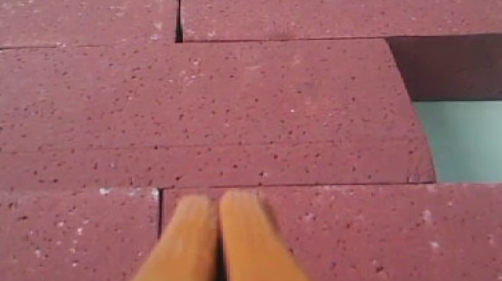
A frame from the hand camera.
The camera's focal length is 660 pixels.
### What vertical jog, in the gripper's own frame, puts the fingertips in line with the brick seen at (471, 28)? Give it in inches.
1.8 in down

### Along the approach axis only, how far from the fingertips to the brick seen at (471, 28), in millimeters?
279 mm

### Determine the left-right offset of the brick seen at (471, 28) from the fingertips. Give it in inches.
6.0 in right

